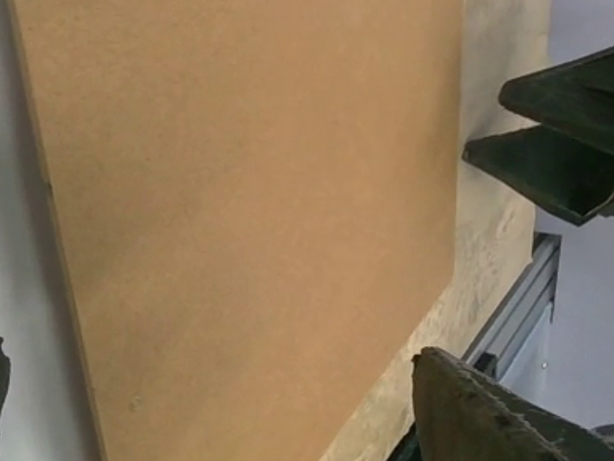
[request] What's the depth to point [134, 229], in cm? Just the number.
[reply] 18.9
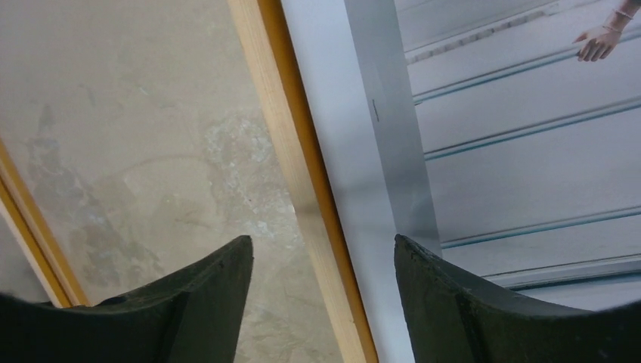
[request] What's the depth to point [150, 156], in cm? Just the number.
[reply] 22.0
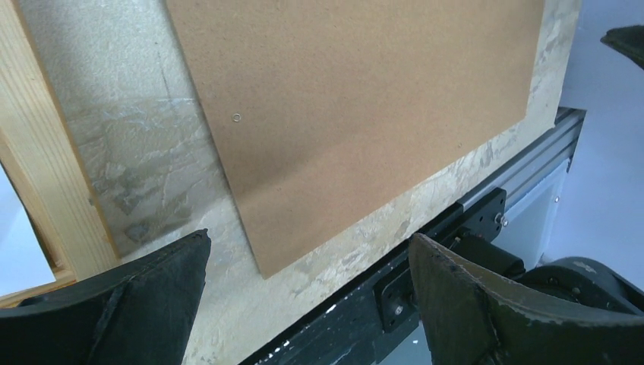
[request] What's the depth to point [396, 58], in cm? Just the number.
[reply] 20.1
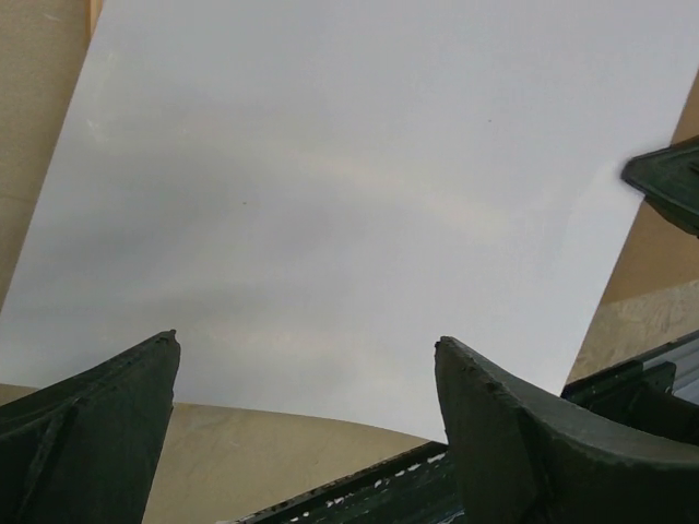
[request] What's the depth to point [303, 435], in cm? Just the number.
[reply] 27.6
